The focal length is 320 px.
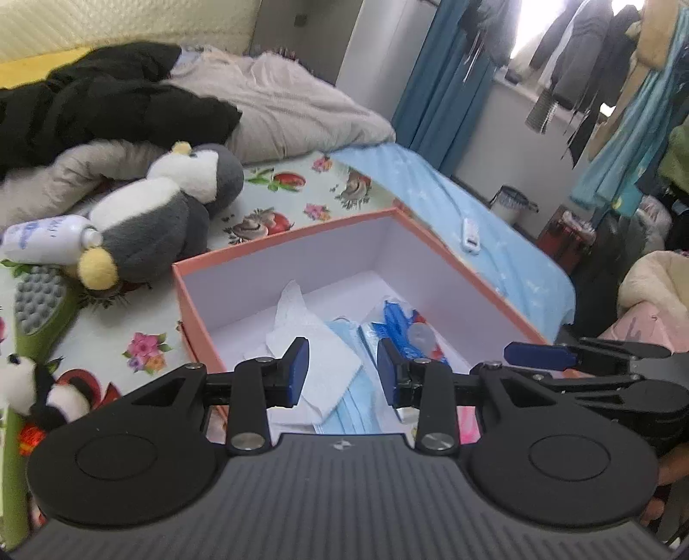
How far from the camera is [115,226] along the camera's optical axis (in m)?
0.293

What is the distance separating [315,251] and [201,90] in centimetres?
63.7

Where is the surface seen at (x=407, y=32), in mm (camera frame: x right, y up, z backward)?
(438, 1640, -1741)

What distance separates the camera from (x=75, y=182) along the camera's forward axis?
37.5 cm

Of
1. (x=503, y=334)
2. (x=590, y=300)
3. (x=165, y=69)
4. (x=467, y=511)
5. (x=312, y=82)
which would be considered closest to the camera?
(x=467, y=511)

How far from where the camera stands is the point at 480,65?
1682mm

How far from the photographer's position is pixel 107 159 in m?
0.407

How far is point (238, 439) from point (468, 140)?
8.281ft

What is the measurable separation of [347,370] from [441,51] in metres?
2.403

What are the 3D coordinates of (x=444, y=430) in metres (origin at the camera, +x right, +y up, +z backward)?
(0.022, -0.035, -0.063)

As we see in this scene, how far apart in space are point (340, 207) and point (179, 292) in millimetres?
417

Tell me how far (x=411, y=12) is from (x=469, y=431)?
91.88 inches

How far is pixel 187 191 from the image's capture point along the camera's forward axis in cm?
39.2

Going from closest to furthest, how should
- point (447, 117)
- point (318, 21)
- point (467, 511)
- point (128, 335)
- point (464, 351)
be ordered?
point (467, 511)
point (128, 335)
point (464, 351)
point (318, 21)
point (447, 117)

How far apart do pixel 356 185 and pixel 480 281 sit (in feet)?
1.202

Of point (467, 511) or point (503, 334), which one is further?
point (503, 334)

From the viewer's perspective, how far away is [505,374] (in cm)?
9.0

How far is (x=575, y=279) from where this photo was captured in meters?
1.408

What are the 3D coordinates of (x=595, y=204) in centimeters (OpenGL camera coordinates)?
(102.7, 27.0, -100.2)

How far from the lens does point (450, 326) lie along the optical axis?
42.5 centimetres

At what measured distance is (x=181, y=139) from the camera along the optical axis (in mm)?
460

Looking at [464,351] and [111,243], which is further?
[464,351]

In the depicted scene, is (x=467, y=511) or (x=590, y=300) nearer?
(x=467, y=511)
